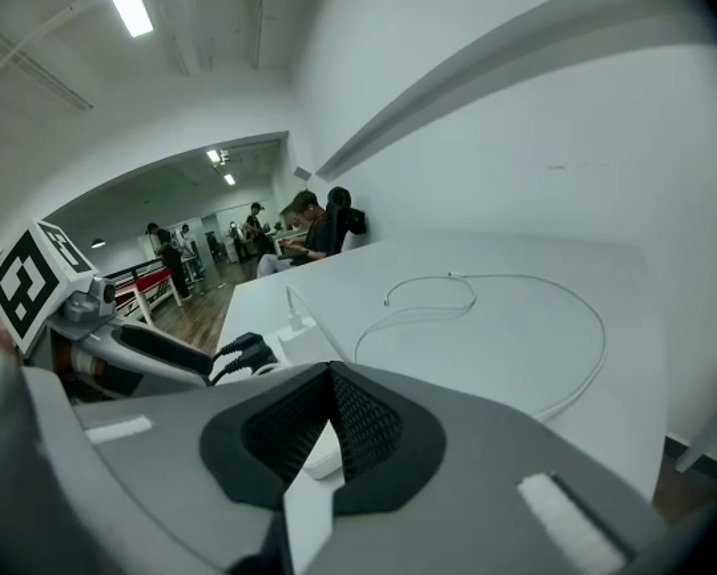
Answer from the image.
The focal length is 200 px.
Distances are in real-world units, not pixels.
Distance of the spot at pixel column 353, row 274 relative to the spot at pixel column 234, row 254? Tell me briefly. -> Estimated: 5.35 metres.
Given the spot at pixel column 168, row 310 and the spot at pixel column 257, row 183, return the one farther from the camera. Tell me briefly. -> Probably the spot at pixel column 257, row 183.
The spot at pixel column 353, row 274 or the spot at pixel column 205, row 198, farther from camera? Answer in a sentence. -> The spot at pixel column 205, row 198 is further away.
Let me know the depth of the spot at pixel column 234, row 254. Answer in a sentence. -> I'd say 4.74 metres.
